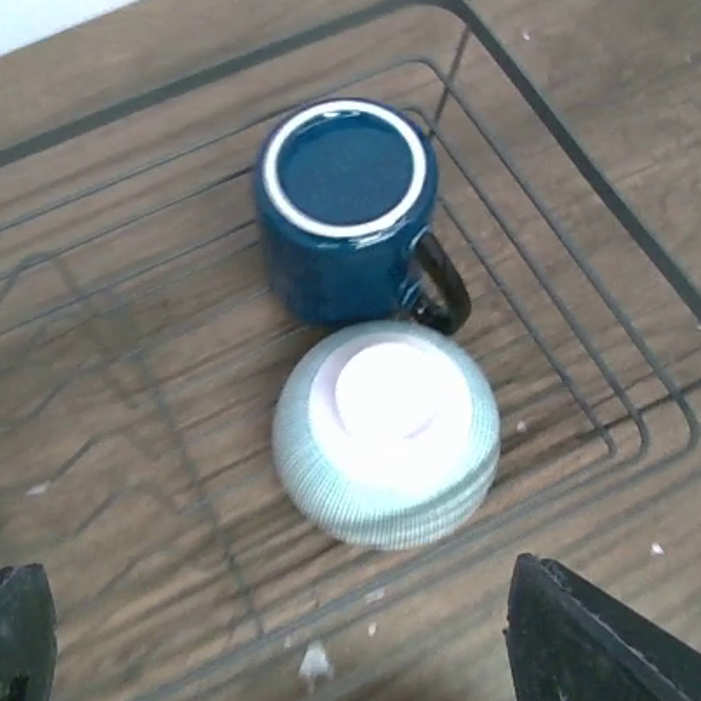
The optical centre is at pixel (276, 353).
Please provide the camera-relative position of the mug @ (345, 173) as an (x, y, z) triple in cm, using the convention x right, y down, z forward.

(3.0, -7.9, 30.0)

